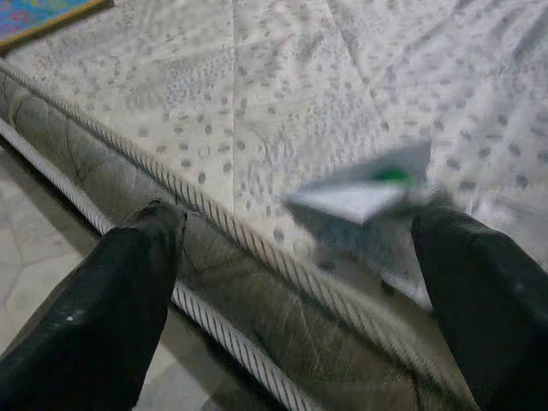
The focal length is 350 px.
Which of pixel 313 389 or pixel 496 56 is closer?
pixel 313 389

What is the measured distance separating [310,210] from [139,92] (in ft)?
0.70

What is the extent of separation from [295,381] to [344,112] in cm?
16.2

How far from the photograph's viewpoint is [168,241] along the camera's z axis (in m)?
0.08

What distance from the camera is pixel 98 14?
41.4 cm

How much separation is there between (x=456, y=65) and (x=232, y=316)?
0.23m

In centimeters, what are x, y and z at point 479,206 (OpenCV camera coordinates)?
(9.8, 0.2, 16.6)

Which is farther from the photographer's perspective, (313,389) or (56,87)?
(56,87)

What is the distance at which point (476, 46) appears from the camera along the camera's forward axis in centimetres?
25.9

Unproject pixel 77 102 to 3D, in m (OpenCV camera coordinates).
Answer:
(-0.166, -0.085, 0.288)

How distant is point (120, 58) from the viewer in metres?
0.33

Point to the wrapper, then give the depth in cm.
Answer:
(365, 193), 12.4 cm

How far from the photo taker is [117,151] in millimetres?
240

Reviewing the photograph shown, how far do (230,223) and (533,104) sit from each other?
0.20 metres

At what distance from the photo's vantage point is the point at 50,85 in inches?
12.38

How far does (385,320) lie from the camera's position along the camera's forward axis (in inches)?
5.46

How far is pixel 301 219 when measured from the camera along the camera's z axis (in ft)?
0.50

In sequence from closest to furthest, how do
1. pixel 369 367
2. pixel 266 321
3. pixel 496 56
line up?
pixel 369 367 < pixel 266 321 < pixel 496 56
